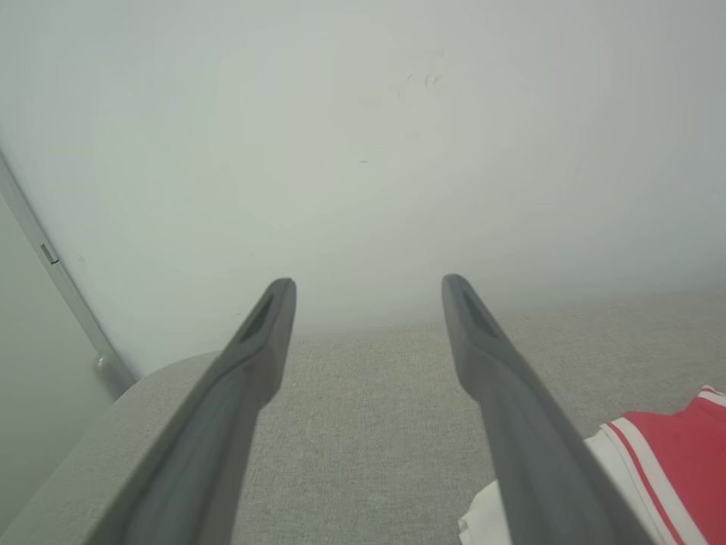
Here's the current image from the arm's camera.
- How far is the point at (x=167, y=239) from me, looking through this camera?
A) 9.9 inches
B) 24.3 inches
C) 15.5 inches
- B
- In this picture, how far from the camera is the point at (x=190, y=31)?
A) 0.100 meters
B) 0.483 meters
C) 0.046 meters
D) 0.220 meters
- B
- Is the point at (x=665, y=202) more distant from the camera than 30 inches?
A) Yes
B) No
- B
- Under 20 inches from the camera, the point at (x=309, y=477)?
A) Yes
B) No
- A
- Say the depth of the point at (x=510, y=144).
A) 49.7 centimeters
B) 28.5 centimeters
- A
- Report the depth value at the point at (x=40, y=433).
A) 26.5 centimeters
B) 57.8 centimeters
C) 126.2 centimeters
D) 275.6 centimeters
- B
